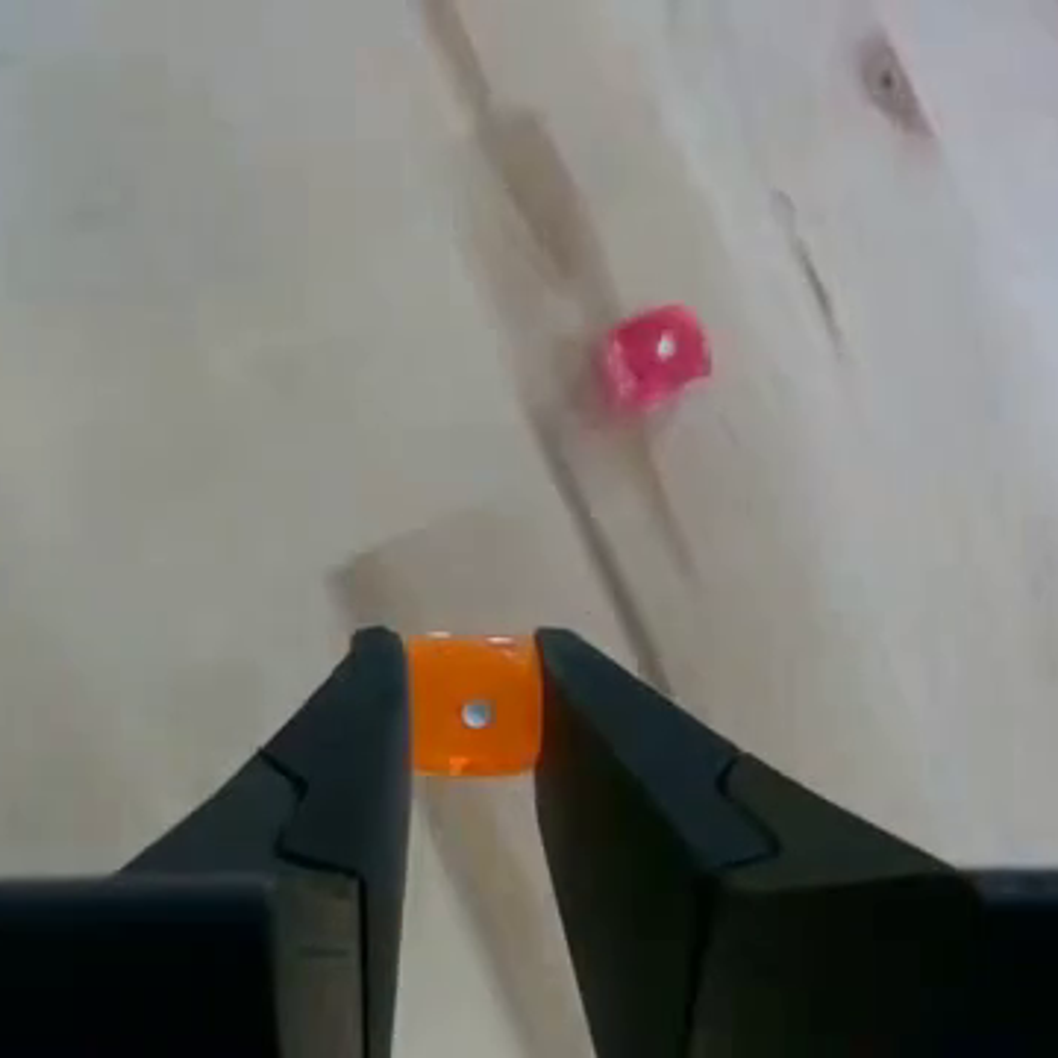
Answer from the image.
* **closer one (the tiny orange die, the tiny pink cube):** The tiny orange die.
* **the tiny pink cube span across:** 0.020m.
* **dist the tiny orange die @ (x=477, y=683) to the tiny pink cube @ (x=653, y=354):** 0.081m.
